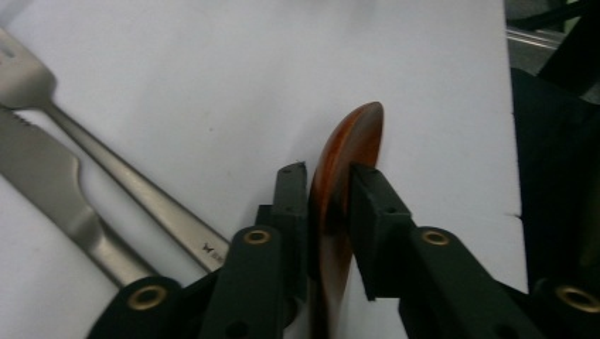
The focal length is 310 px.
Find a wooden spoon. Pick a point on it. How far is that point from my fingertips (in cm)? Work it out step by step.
Where the fingertips would meet: pixel (326, 189), depth ≈ 11.4 cm
Wooden spoon: pixel (355, 139), depth ≈ 9.6 cm
Forward = object depth − fingertip depth = 9.6 − 11.4 = -1.8 cm
Right of the fingertips ≈ 0.8 cm
Down from the fingertips ≈ -1.7 cm
Distance = √(forward² + right² + down²) = √((-1.8)² + 0.8² + (-1.7)²) = 2.6 cm
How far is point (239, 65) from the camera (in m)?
0.145
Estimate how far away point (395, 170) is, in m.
0.129
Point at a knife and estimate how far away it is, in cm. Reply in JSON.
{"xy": [38, 163], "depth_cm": 11.3}
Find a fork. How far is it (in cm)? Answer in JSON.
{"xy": [27, 81], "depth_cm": 12.9}
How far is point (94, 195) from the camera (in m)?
0.114
